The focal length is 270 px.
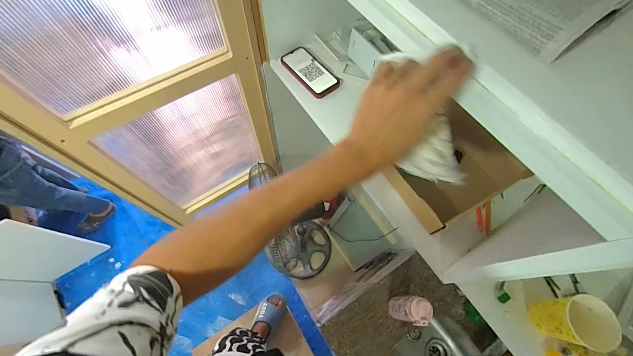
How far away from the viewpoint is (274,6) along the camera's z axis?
72.0 centimetres

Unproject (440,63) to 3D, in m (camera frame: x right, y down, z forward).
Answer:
(0.118, -0.109, 0.260)

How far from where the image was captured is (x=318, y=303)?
77.61 inches

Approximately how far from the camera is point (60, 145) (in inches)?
24.60

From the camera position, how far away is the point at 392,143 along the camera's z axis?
28.3 centimetres

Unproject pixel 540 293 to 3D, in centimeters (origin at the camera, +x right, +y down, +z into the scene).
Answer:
(39.4, 20.4, 48.3)

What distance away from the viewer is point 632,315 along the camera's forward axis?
1.507 ft

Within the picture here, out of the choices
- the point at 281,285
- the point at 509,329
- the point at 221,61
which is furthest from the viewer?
the point at 281,285

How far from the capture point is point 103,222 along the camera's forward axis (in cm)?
226.7

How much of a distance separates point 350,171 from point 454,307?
1087 millimetres

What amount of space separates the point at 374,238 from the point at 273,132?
46.71 inches

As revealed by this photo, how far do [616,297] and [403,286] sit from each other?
27.42 inches

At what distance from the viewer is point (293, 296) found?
1969mm

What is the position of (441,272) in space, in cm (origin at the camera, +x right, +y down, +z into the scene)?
(24.3, 18.4, 53.2)

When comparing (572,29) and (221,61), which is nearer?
(572,29)

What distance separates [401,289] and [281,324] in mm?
599

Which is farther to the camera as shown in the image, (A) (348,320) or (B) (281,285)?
(B) (281,285)

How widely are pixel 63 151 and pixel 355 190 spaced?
4.333 feet

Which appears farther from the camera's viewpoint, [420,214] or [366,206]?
[366,206]

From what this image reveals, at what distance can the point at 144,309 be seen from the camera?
218 mm

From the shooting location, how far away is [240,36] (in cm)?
68.4

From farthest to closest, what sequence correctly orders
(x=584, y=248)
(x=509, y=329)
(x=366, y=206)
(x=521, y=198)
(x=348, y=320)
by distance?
(x=366, y=206) → (x=348, y=320) → (x=521, y=198) → (x=509, y=329) → (x=584, y=248)

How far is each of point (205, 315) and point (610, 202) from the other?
7.804 feet
